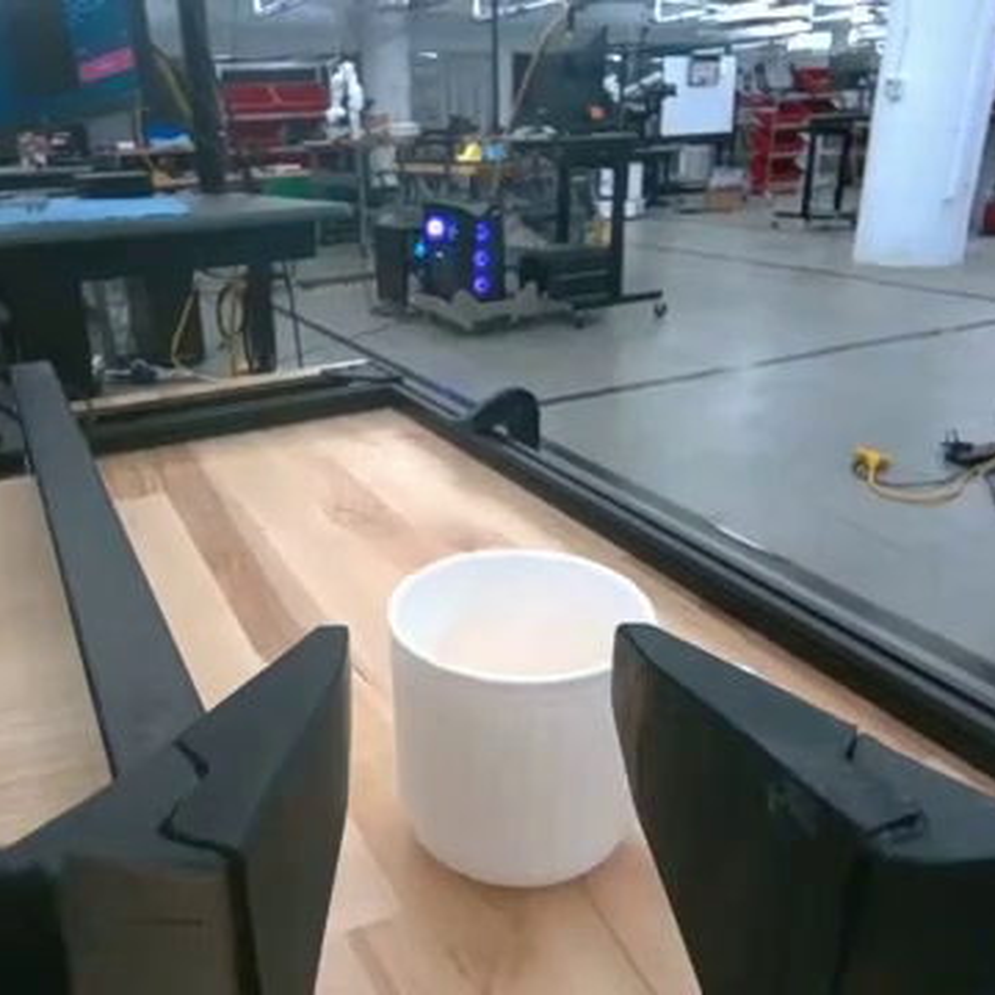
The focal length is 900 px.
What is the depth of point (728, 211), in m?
6.461
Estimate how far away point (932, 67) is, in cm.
483.8
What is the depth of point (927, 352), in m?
4.133
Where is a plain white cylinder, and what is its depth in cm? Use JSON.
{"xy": [512, 772], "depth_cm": 28.0}
